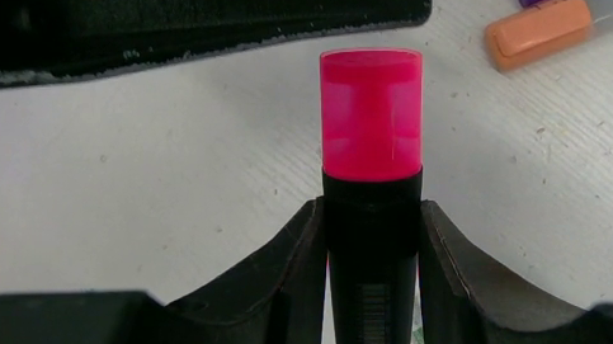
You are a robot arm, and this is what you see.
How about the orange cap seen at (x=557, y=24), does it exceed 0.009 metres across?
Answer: Yes
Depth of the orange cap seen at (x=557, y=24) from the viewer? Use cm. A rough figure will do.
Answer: ~22 centimetres
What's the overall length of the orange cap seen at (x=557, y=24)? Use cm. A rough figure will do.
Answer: ~5 centimetres
